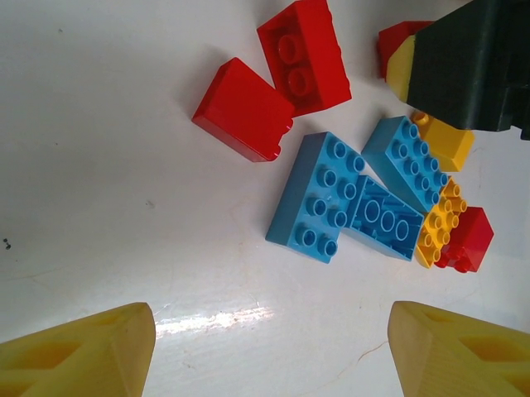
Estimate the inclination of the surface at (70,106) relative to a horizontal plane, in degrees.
~0 degrees
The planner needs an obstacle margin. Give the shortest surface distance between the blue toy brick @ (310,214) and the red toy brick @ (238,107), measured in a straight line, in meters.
~0.017 m
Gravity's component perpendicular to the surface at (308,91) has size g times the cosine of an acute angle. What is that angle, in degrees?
~86 degrees
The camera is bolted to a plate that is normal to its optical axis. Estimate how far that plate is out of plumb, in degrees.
~57 degrees
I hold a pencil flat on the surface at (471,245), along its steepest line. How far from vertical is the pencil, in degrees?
~88 degrees
